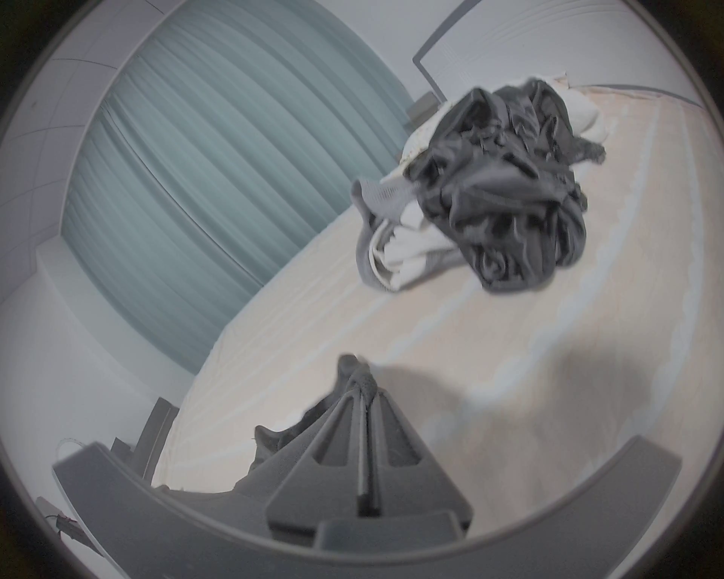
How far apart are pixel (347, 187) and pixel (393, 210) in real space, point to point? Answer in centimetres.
About 123.7 centimetres.
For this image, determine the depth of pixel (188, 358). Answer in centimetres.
About 167.4 centimetres.
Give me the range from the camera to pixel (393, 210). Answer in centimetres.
About 19.0 centimetres.
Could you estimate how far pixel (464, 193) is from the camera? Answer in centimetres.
About 9.7 centimetres.
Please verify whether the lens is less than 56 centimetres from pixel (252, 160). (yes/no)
No.
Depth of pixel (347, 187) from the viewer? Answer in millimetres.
About 1250 millimetres.
